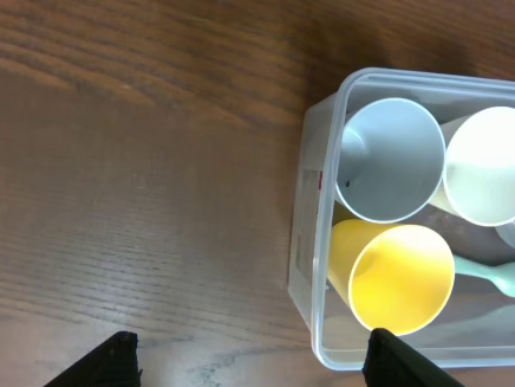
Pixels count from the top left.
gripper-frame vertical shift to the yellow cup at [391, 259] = down: 3.7 in
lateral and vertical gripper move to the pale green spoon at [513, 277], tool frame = right: 10.1 in, down: 5.6 in
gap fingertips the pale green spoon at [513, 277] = 14.6 in
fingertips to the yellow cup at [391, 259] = 9.3 in
